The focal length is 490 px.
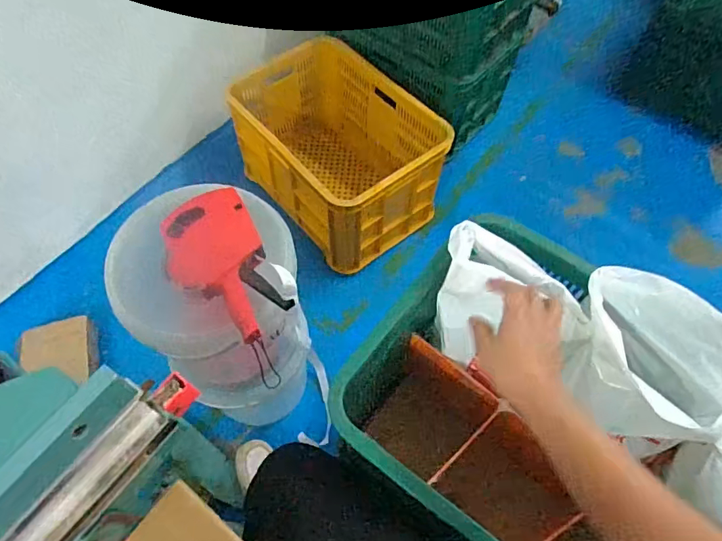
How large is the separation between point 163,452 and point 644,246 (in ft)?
4.345

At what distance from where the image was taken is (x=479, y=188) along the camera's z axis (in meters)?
1.467

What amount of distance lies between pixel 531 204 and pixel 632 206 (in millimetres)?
260

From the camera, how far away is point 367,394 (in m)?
0.800

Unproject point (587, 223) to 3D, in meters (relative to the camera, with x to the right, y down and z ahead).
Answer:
(0.645, -0.134, 1.426)

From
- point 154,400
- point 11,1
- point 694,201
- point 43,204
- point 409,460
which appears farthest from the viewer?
point 694,201

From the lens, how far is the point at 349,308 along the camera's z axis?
1.249m

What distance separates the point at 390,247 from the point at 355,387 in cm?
58.1

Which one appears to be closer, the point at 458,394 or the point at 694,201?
the point at 458,394

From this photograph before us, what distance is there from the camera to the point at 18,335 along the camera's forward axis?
1.157 metres

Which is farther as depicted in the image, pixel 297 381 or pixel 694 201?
pixel 694 201

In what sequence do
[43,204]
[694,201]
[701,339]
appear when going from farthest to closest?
[694,201], [43,204], [701,339]

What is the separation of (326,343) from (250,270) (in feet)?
1.871

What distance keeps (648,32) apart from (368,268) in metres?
1.129

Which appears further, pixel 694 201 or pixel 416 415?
pixel 694 201

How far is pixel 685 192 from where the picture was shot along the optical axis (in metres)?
1.382

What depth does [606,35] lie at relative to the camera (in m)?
1.534

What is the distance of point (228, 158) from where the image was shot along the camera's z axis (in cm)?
137.6

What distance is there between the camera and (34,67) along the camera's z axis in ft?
3.343

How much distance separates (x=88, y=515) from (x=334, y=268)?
913 millimetres

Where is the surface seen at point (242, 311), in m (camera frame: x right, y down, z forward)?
(-0.150, 0.052, 0.604)

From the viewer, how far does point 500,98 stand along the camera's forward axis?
1.480 m

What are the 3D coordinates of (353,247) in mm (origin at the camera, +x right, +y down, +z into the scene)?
(-21, -54, 1175)
